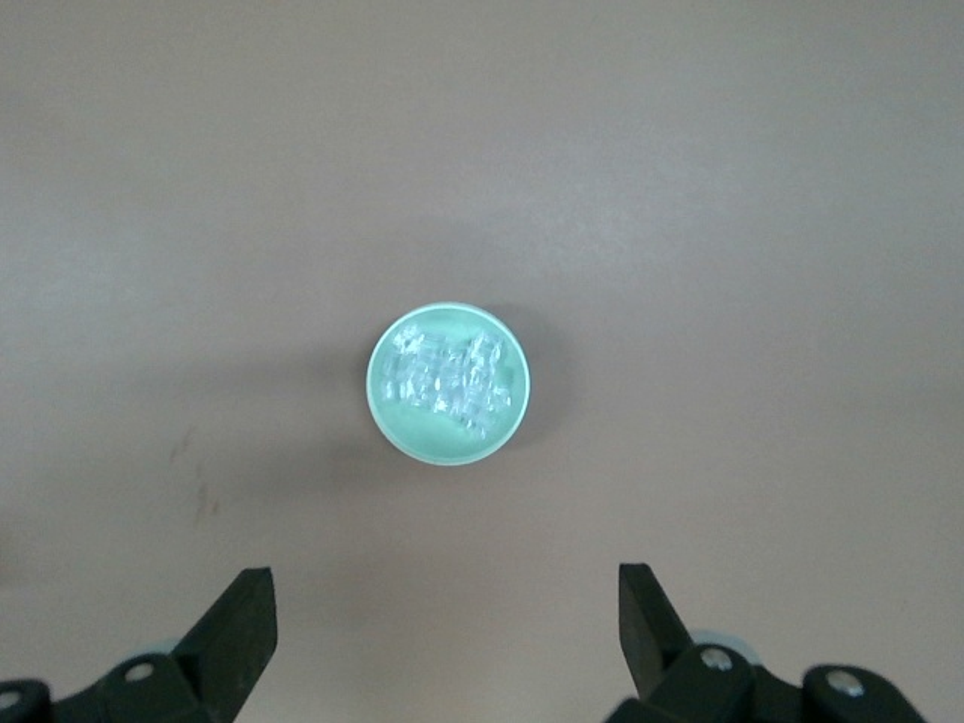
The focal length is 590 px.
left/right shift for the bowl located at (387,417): Left: 69 mm
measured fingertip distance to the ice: 350 mm
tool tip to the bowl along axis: 335 mm
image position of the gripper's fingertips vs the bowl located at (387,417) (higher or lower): Lower
